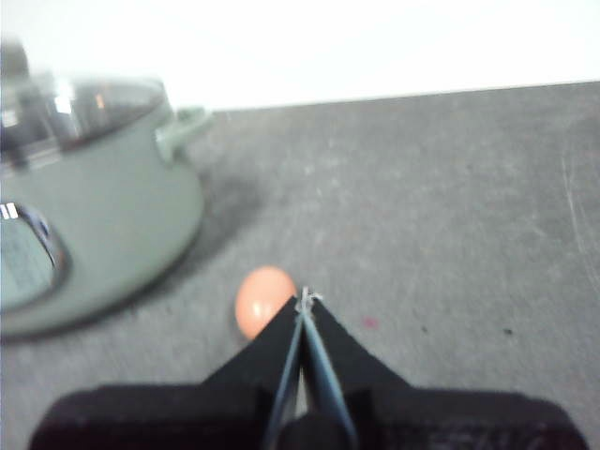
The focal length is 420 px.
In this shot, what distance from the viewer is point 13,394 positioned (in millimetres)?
285

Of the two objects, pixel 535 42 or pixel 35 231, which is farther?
pixel 535 42

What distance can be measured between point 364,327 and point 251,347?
211 millimetres

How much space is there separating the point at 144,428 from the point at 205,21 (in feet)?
2.538

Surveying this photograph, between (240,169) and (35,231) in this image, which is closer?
(35,231)

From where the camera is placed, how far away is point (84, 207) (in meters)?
0.287

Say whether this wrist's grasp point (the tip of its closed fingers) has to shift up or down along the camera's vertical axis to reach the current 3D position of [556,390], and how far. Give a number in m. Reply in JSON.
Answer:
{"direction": "down", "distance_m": 0.067}

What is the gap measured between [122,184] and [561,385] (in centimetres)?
30.6

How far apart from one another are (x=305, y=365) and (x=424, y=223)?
0.987 feet

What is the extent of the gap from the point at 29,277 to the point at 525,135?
0.530 metres

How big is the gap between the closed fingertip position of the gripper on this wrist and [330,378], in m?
0.050

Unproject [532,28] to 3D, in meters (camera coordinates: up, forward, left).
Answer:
(0.287, 0.622, -0.331)

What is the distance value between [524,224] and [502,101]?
336 millimetres

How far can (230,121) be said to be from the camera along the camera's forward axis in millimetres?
727

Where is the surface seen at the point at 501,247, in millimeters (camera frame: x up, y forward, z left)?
(-19, 347, -158)

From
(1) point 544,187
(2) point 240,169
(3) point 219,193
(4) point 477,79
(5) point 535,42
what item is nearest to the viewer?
(1) point 544,187

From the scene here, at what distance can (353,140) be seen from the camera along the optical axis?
1.918ft

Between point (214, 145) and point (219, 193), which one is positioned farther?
point (214, 145)

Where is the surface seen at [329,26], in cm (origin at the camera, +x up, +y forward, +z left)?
(31.7, 68.3, -3.5)

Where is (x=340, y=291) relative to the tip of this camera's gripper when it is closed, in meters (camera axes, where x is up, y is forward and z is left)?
(-0.027, 0.196, -0.026)

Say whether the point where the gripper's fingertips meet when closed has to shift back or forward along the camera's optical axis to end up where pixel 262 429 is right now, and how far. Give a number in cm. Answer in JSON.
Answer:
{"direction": "back", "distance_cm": 6.9}

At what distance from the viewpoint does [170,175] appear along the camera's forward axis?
341mm

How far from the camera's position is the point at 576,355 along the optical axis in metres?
0.253

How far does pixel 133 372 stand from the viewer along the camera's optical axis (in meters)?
0.288

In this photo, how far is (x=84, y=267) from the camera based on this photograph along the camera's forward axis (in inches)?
11.75

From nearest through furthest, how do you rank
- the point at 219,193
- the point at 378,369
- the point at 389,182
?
the point at 378,369 < the point at 389,182 < the point at 219,193

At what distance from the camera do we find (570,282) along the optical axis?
0.303m
